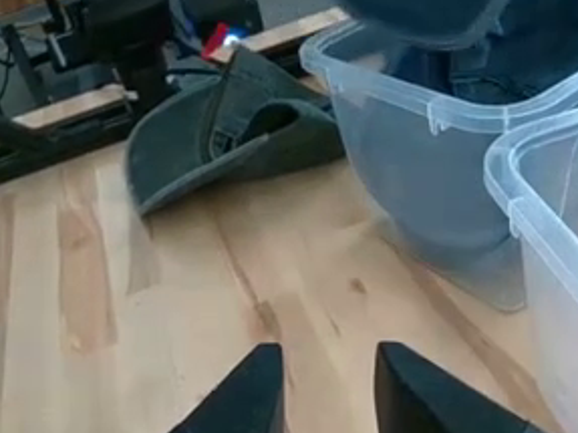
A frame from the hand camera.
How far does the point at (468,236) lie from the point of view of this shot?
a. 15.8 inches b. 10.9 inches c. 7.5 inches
a
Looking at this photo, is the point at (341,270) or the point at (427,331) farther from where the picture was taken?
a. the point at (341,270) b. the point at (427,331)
a
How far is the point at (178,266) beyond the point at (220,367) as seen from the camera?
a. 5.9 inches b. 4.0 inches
b
